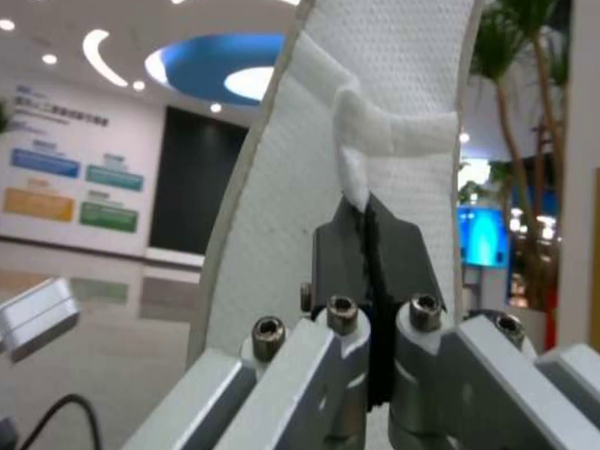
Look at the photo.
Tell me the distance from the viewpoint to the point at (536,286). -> 183.4 centimetres
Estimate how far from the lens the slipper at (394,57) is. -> 16.2 centimetres
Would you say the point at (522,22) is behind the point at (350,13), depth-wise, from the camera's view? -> yes
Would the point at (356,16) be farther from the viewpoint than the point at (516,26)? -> no
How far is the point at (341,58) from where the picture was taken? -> 16.1 centimetres
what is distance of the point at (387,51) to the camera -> 16.2 centimetres
